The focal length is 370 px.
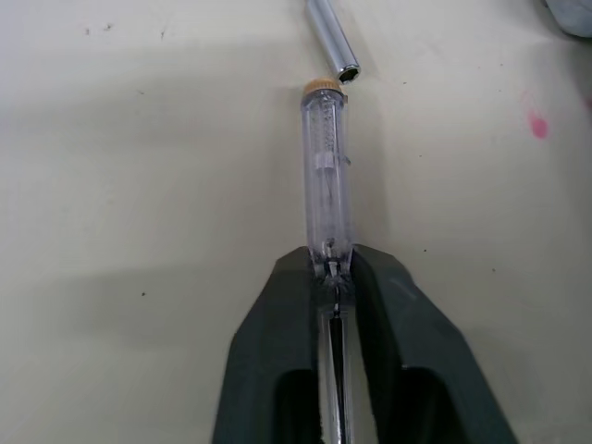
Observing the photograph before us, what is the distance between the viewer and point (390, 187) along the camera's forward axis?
0.108 metres

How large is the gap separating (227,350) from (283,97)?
3.04 inches

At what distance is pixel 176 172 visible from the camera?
0.106m

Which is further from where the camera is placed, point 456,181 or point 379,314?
point 456,181

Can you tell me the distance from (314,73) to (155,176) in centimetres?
6.0

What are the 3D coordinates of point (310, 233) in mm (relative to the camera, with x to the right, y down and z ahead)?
(3, 3, 100)

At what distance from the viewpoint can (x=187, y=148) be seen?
10.8 centimetres

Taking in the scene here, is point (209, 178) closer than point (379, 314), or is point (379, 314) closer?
point (379, 314)

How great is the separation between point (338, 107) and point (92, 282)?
0.273 ft

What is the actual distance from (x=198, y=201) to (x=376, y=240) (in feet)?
0.172

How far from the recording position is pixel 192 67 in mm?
117

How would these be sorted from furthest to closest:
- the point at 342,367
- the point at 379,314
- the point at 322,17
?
the point at 322,17 > the point at 342,367 > the point at 379,314

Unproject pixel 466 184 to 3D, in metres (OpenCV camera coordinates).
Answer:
(0.051, -0.012, 0.110)

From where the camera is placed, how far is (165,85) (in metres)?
0.114

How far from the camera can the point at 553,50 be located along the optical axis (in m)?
0.129

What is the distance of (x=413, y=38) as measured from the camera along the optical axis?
12.5 cm

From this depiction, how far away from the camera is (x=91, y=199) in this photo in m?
0.103

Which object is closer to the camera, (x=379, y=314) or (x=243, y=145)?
(x=379, y=314)

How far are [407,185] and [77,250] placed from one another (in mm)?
96

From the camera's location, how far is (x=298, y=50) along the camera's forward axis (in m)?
0.121

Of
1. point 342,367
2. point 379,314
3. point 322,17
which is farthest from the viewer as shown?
point 322,17

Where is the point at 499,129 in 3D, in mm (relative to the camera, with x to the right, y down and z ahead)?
(65, -30, 117)

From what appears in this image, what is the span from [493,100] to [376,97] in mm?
40
